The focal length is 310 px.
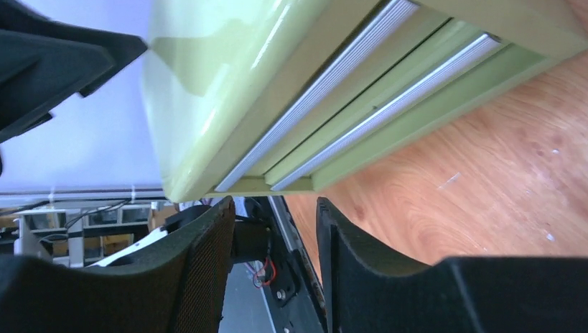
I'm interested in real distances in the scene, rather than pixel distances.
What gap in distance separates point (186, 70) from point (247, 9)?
82 millimetres

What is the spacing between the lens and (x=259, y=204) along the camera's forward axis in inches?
20.15

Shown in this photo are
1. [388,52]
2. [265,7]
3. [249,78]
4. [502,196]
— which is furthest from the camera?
[502,196]

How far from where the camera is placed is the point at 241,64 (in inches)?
5.20

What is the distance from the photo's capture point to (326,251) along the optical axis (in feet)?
0.369

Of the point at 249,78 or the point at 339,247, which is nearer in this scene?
the point at 339,247

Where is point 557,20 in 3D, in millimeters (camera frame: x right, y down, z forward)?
(124, -69, 146)

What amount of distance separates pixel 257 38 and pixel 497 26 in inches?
4.25

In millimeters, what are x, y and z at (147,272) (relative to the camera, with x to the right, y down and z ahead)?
(-29, 21, 60)

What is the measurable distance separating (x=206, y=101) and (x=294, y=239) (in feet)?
1.027

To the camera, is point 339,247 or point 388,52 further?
point 388,52

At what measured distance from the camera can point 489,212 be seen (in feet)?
0.706

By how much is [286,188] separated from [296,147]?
76 mm

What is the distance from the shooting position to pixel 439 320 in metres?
0.039

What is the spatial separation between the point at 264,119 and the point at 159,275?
0.122m

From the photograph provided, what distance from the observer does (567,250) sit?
0.179 metres

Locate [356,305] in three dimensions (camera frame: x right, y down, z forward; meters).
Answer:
(0.014, 0.030, 0.068)

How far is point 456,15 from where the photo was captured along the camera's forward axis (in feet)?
0.416

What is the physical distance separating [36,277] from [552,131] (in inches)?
9.46

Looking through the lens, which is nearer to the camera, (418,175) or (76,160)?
(418,175)

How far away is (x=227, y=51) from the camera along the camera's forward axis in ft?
0.459

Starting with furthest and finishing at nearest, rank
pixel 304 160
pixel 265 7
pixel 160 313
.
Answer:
pixel 304 160 > pixel 265 7 > pixel 160 313

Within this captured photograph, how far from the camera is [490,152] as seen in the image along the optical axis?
8.46 inches
